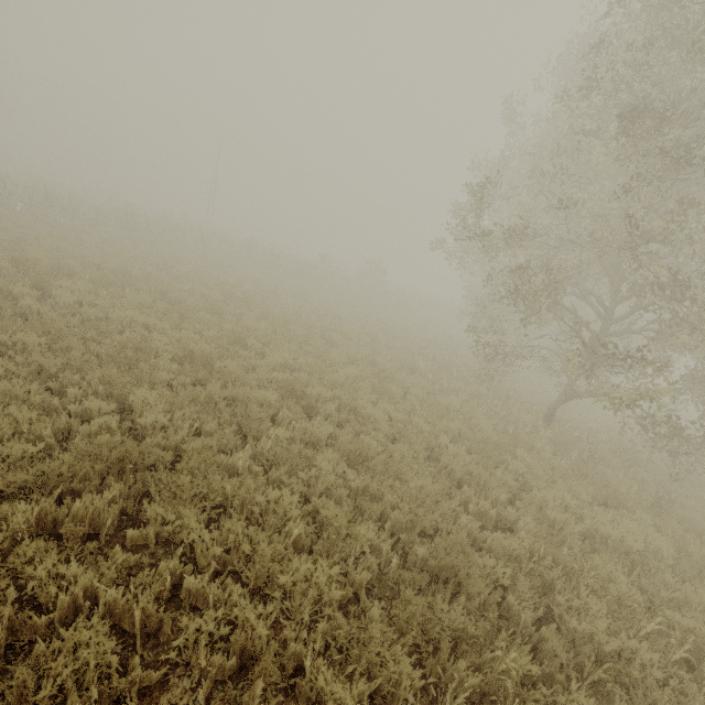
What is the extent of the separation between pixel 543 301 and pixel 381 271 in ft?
91.7

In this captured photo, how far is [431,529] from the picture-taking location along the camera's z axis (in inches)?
211

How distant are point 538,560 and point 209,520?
4411mm

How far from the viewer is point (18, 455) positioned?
163 inches

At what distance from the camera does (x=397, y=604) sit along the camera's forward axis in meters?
3.95

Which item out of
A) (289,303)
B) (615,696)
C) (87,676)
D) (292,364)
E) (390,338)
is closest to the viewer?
(87,676)

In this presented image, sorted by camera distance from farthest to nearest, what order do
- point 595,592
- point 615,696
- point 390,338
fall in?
1. point 390,338
2. point 595,592
3. point 615,696

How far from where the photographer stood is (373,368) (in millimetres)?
11969

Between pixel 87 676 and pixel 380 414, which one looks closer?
pixel 87 676

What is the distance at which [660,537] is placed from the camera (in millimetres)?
7004

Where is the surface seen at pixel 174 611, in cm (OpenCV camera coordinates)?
(-173, 252, 342)

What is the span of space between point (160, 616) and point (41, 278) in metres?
9.84

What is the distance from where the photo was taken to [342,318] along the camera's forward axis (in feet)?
56.9

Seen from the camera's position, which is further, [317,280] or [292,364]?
[317,280]

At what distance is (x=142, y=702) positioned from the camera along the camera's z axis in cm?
275

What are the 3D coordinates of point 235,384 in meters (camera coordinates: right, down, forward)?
(-2.43, 0.67, 7.30)

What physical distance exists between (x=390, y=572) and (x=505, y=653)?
1.49 metres

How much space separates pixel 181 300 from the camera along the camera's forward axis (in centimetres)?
1204

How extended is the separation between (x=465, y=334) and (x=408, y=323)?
19.9 feet

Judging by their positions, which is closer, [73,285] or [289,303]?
[73,285]

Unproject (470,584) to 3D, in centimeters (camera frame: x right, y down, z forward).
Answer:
(140, 274, 416)

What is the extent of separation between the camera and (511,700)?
3098 mm
